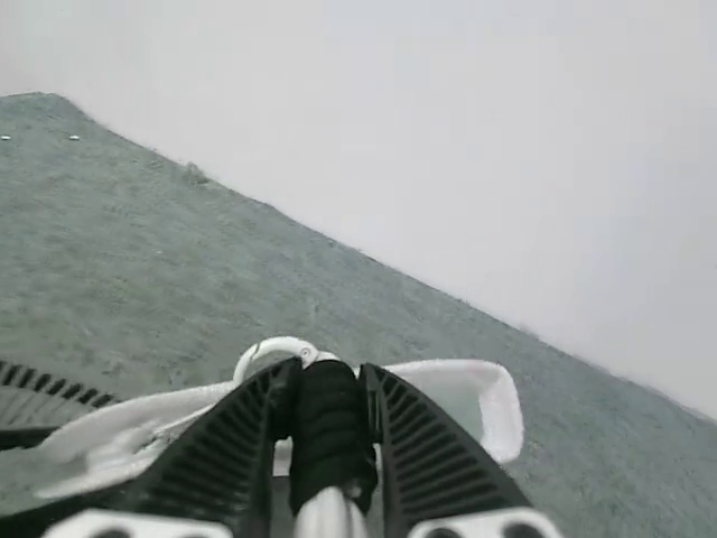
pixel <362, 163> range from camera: 18.2 inches
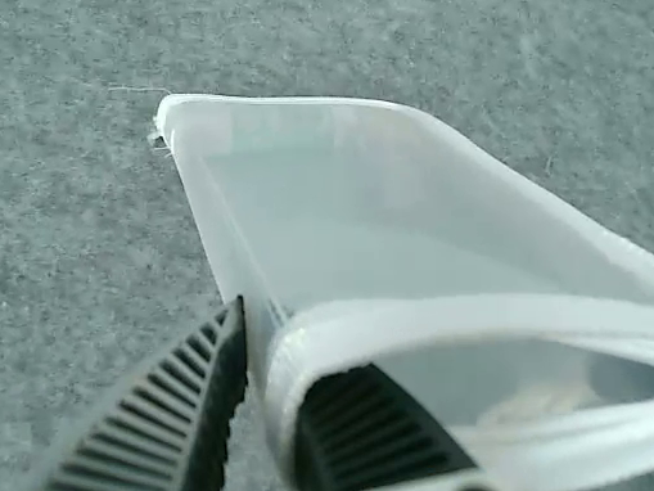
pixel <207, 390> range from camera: 4.0 inches
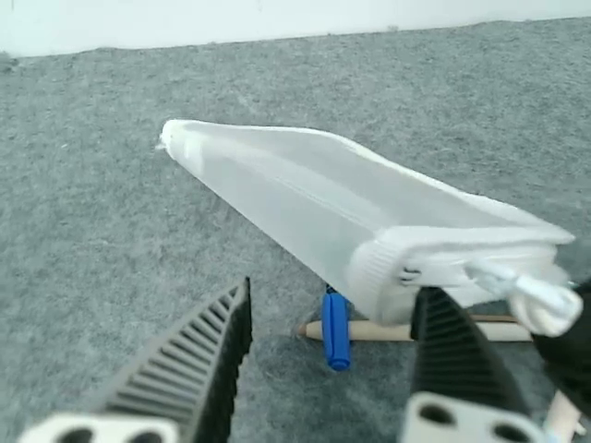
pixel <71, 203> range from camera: 11.7 inches
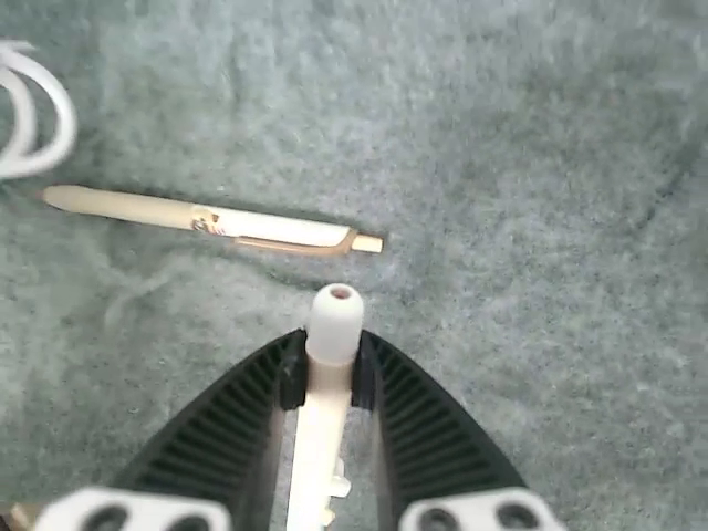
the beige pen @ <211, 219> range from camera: 8.1 inches
